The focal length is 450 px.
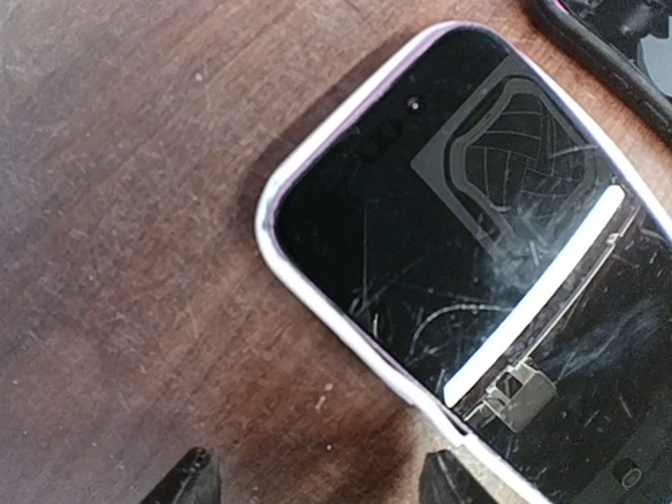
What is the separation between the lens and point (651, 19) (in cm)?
9.5

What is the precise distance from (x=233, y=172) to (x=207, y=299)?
31 millimetres

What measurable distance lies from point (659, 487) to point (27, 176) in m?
0.203

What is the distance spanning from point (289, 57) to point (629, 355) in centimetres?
11.4

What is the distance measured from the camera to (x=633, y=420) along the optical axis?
0.097m

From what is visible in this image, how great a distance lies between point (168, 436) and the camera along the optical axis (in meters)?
0.105

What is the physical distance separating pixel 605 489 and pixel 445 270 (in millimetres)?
80

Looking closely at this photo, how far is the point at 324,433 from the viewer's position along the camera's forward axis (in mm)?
106

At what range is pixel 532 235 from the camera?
0.311 feet

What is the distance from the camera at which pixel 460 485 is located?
0.249 ft

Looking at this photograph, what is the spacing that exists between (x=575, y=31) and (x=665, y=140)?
0.043m

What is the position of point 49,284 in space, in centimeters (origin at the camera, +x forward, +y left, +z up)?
(10.4, 7.7, -0.9)

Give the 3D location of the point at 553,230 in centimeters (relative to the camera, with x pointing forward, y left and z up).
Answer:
(9.5, -4.9, 0.5)

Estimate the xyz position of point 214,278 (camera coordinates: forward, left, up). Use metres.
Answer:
(0.105, 0.029, -0.006)

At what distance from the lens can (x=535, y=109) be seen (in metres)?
0.094

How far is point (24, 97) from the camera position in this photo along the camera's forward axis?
103 mm

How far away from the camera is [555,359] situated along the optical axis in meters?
0.096
